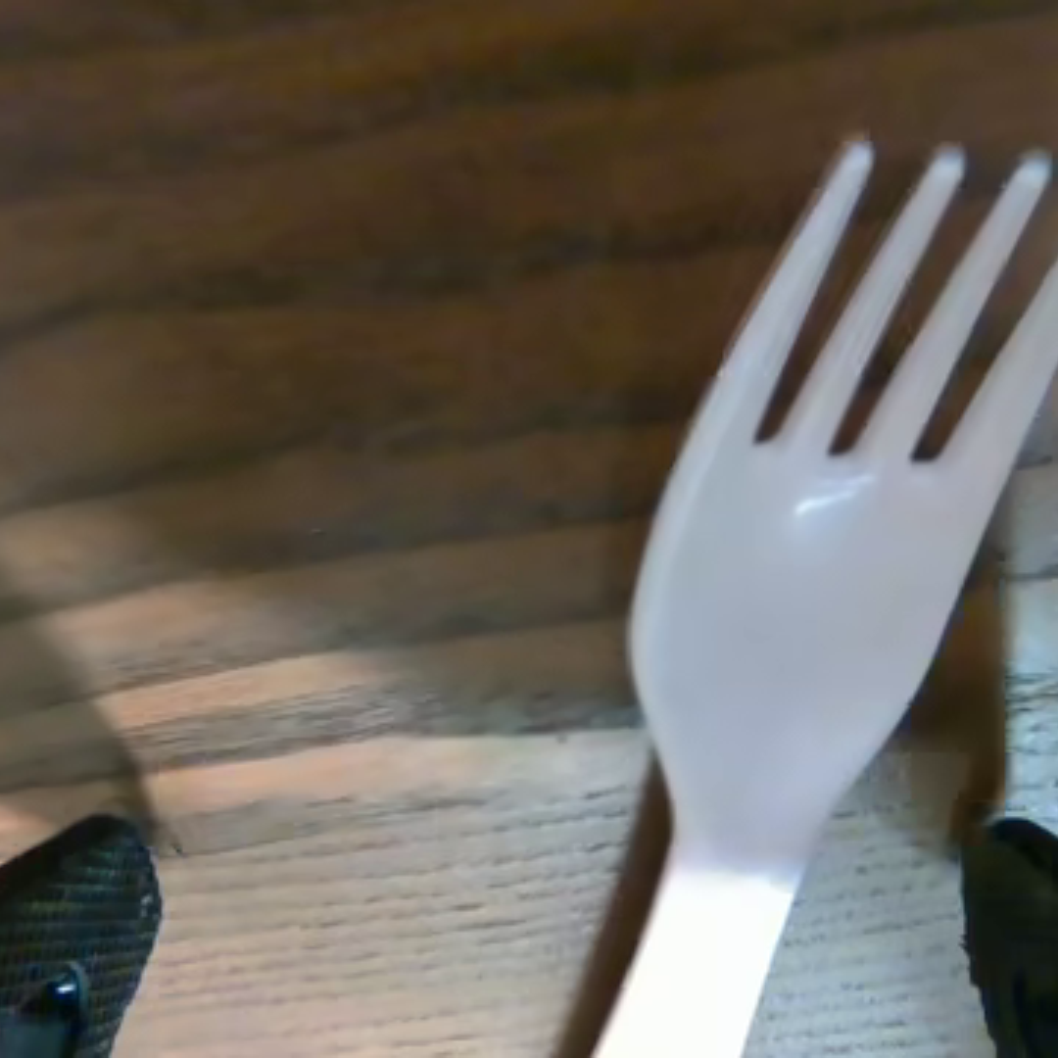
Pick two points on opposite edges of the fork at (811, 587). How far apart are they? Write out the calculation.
Actual size ≈ 2.7 cm
Edge pixels: (656, 521), (937, 642)
Size in pixels = √((937 - 656)² + (642 - 521)²) = 306 px
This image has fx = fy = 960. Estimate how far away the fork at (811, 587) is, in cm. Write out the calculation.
Depth = focal length · actual size / size in pixels = 960 · 2.7 / 306 = 8.5 cm
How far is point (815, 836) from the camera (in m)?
0.095
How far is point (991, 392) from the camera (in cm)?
7.4
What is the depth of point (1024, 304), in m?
0.071
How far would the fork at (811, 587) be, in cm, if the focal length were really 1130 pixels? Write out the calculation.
Depth = focal length · actual size / size in pixels = 1130 · 2.7 / 306 = 10.0 cm
